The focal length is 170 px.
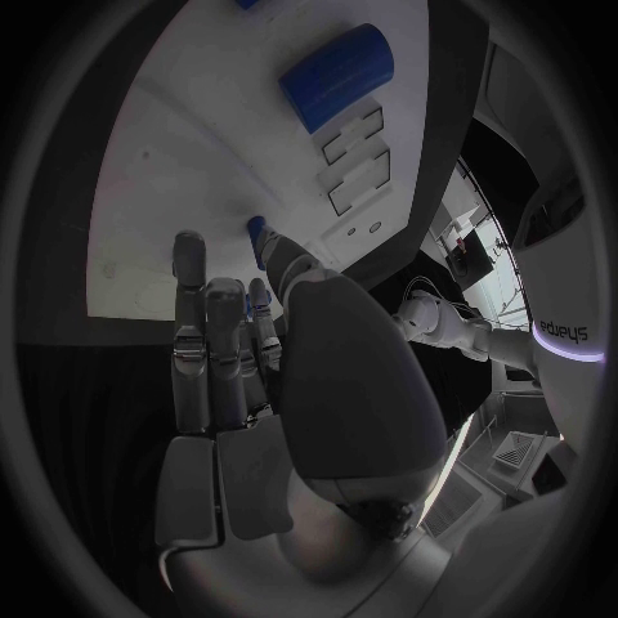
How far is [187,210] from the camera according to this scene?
0.314 feet

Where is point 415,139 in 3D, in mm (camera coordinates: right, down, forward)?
(117, -143, 128)

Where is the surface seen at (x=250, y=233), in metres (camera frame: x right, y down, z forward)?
(-0.044, -0.049, 0.132)

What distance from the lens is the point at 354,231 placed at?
0.240m

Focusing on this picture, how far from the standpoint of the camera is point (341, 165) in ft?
0.404

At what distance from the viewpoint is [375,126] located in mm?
100

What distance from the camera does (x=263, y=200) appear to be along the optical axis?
125 millimetres

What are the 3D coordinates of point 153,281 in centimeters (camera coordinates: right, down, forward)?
(-14.2, -2.1, 12.7)

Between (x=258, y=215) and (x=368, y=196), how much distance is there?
0.133 meters

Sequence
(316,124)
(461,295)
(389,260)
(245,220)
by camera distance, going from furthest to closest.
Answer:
(461,295) → (389,260) → (245,220) → (316,124)

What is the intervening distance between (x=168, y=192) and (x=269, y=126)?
0.072 metres

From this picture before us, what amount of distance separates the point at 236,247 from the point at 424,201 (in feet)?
1.086

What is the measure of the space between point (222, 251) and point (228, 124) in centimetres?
9.1

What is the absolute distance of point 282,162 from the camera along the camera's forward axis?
114mm

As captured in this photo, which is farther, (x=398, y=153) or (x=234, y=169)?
(x=398, y=153)

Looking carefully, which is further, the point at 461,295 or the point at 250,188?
the point at 461,295

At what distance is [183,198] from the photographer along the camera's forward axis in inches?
3.45

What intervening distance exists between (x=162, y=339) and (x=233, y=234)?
23.8cm

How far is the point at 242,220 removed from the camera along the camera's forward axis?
0.132 m

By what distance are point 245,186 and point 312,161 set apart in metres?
0.058

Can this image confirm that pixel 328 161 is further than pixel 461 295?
No

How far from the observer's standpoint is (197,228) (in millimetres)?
112

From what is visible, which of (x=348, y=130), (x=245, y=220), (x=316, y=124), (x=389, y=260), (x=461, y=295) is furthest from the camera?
(x=461, y=295)
